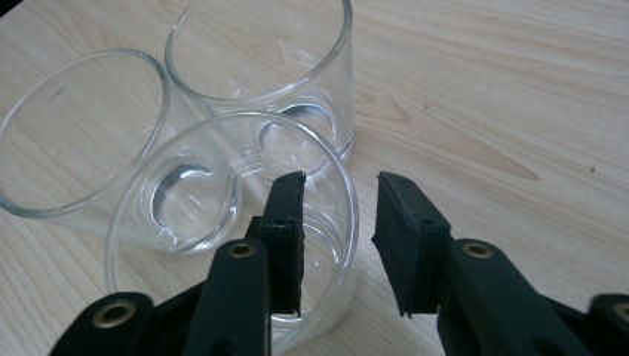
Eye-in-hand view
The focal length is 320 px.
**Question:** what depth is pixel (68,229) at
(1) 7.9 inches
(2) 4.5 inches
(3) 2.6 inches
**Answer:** 1

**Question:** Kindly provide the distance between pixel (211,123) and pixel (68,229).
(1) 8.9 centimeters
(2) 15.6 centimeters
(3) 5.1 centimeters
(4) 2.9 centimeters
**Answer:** 2

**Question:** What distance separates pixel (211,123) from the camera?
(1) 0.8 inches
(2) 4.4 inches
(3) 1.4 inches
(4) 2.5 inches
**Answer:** 2

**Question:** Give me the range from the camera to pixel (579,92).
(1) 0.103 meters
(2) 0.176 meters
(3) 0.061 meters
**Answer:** 2

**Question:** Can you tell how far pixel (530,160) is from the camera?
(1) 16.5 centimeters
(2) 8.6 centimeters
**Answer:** 1

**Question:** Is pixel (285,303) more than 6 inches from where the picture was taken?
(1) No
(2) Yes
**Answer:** 1

